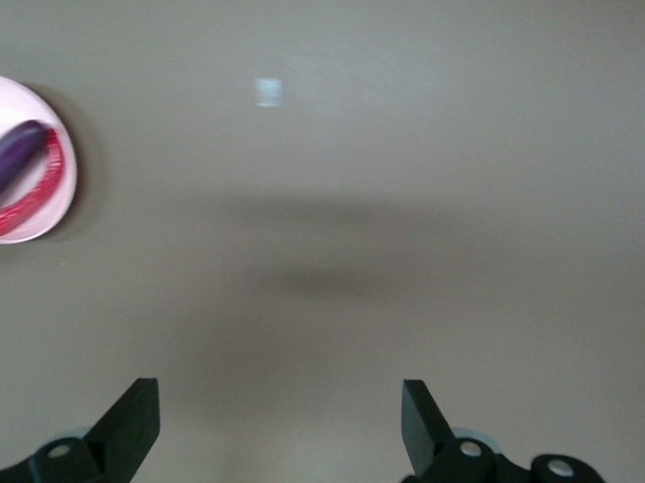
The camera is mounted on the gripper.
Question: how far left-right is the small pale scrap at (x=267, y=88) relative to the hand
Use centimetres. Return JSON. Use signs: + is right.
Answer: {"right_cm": -4}

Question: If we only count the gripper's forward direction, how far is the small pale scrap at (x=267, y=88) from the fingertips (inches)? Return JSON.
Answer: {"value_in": 13}

